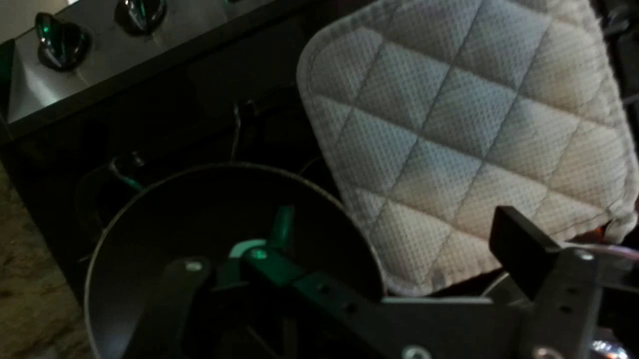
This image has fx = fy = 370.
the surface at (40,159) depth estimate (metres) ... 0.324
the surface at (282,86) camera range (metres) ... 0.294
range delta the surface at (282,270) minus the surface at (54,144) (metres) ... -0.217
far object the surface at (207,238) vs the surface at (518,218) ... surface at (207,238)
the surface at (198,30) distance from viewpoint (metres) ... 0.307
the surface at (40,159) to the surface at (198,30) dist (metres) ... 0.182
